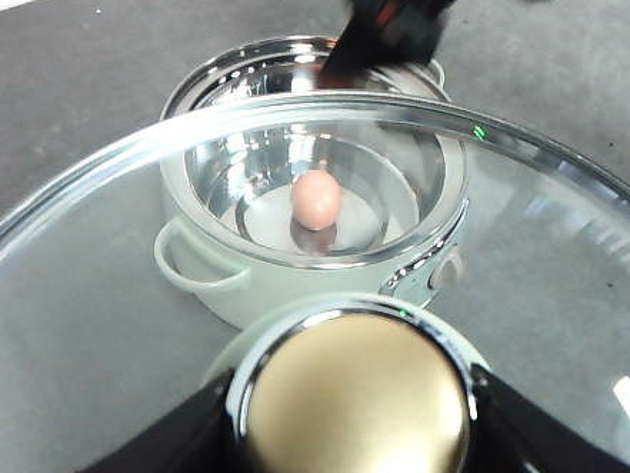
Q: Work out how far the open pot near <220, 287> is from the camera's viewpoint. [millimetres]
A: 467 mm
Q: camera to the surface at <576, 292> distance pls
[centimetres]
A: 58.2 cm
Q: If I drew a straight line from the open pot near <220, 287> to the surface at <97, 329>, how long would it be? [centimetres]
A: 13.6 cm
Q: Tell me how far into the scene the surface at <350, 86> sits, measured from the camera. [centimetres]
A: 50.5 cm
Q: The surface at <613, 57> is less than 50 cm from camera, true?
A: nope
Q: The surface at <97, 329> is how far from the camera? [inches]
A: 21.2 in
